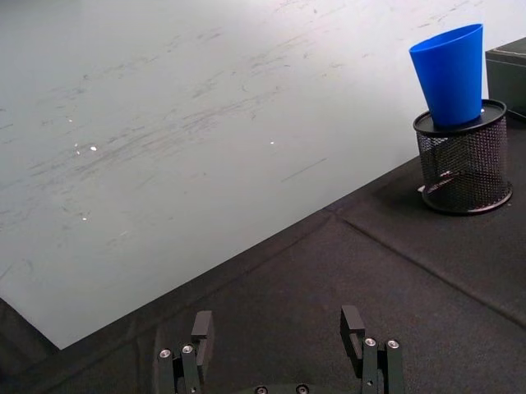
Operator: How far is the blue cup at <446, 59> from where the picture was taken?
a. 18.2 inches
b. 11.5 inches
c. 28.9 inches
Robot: b
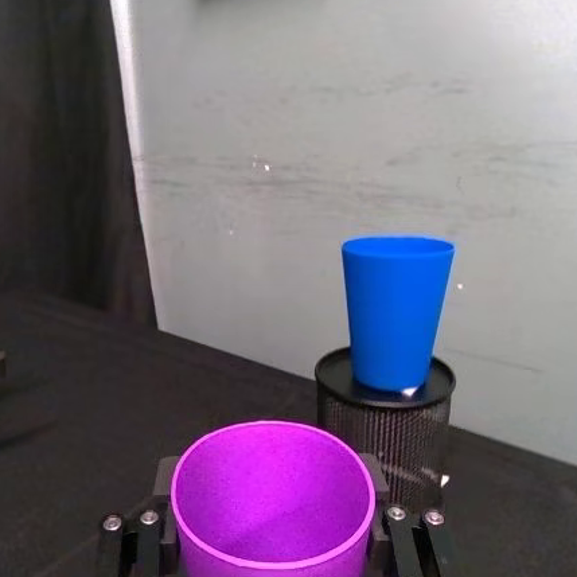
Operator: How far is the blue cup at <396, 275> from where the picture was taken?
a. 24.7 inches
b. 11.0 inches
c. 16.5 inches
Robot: b
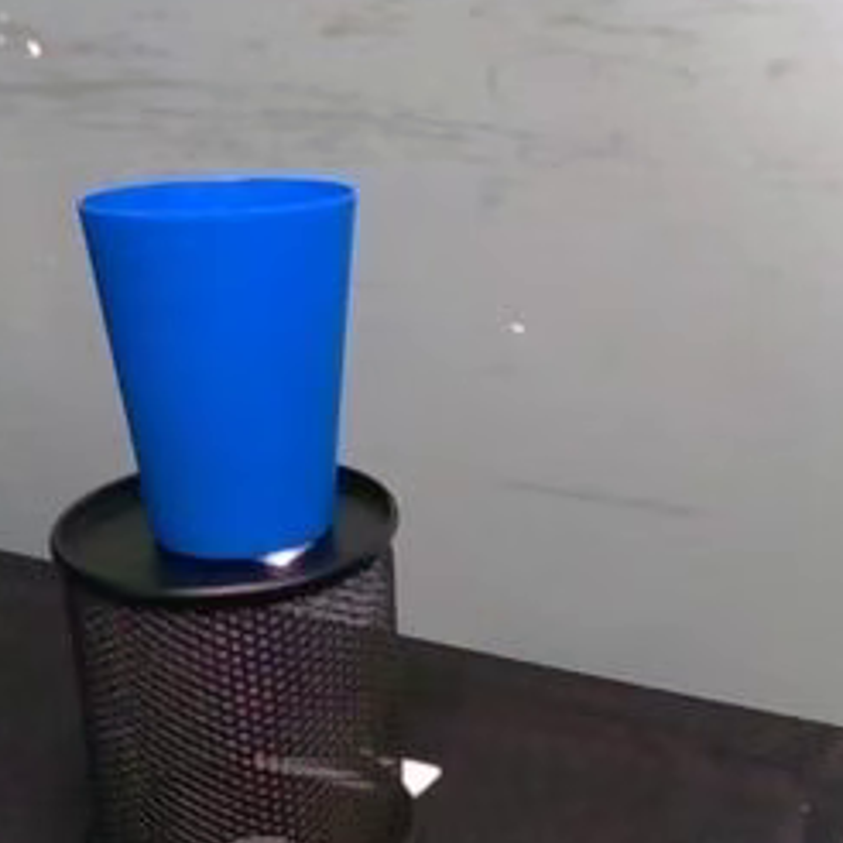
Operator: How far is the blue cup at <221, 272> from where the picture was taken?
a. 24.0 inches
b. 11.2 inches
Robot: b
